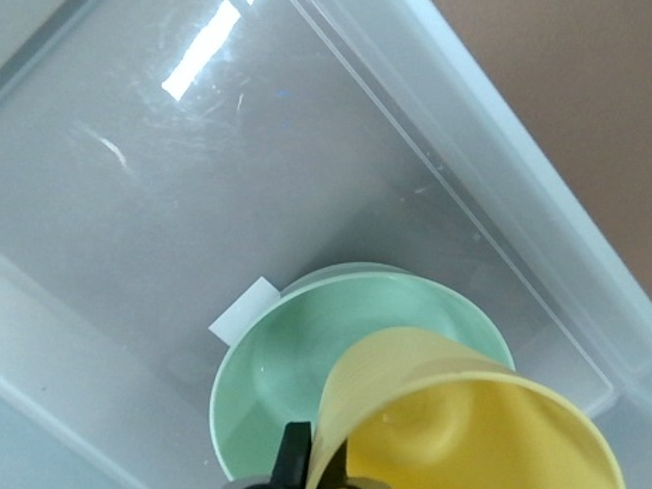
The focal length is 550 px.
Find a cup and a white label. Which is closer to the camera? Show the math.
Cup: at (486, 467), depth ≈ 20.4 cm
White label: at (238, 314), depth ≈ 25.0 cm
Depths: 20.4 < 25.0
Closer to the camera: cup
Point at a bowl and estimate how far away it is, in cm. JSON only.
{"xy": [268, 375], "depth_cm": 24.9}
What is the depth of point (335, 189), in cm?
23.5
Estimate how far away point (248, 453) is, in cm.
22.5
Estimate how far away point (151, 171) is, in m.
0.226
